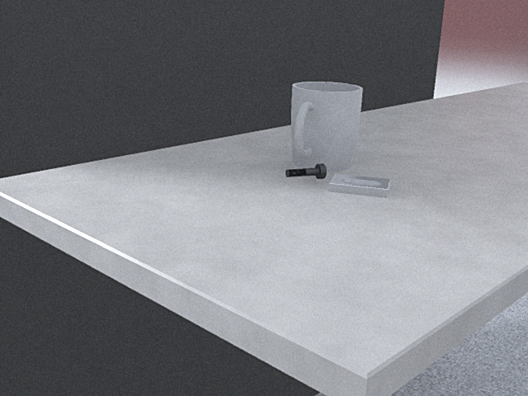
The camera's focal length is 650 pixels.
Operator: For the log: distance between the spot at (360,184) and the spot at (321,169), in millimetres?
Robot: roughly 54 millimetres
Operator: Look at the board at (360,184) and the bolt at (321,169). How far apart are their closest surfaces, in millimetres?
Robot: roughly 10 millimetres
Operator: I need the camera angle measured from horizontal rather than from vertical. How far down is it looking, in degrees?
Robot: roughly 18°
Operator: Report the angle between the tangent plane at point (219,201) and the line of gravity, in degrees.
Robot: roughly 90°
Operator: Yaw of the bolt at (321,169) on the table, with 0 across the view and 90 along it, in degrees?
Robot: roughly 20°
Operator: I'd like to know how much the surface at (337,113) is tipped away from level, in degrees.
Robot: roughly 89°
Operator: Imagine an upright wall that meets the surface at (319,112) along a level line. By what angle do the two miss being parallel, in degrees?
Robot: roughly 1°
